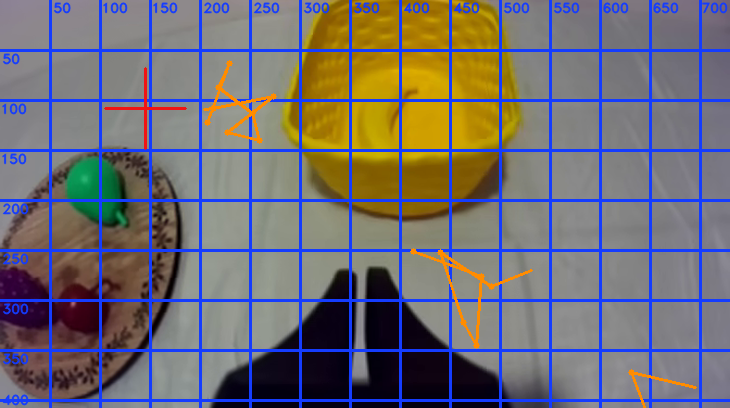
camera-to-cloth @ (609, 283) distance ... 32.6 cm
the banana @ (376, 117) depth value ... 42.9 cm
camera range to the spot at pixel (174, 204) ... 38.6 cm
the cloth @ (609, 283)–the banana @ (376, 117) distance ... 27.9 cm
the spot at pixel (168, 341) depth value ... 32.6 cm
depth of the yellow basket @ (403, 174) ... 29.4 cm
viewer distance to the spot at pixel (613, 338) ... 30.2 cm
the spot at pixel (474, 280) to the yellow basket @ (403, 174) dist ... 11.4 cm
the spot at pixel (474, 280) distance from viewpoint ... 34.0 cm
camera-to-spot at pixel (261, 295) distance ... 34.5 cm
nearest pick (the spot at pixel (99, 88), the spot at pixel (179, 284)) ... the spot at pixel (179, 284)
